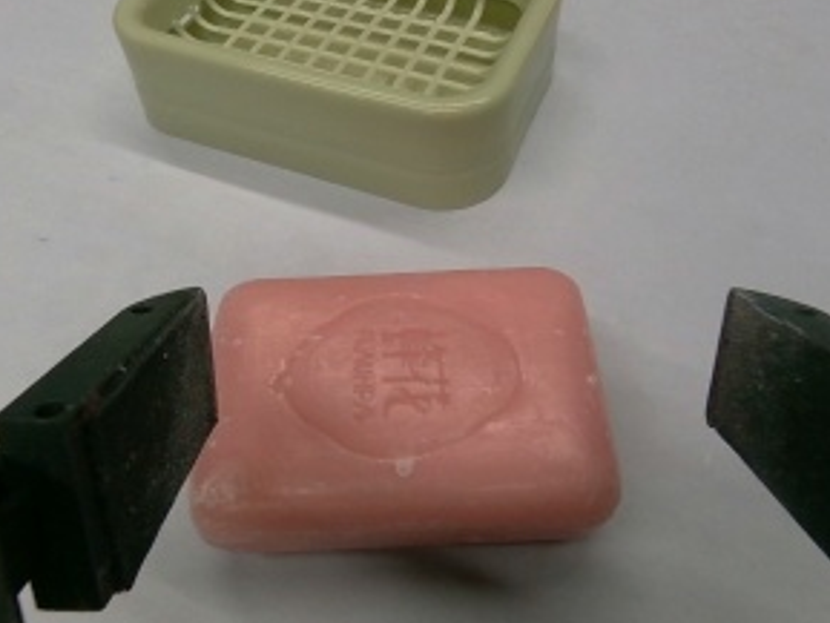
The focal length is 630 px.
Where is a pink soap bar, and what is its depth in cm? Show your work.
Location: (412, 432)
Edge pixels: (395, 277), (407, 543)
Span in the image = sqrt((407 - 395)^2 + (543 - 277)^2) = 266 px
Physical span ≈ 5.2 cm
Depth = focal length * physical span / span in the image = 630 * 5.2 / 266 = 12.3 cm
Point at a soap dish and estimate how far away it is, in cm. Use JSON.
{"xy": [346, 93], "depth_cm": 15.8}
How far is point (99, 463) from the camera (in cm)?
6.4
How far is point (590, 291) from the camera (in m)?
0.161
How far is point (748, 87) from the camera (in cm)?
20.4
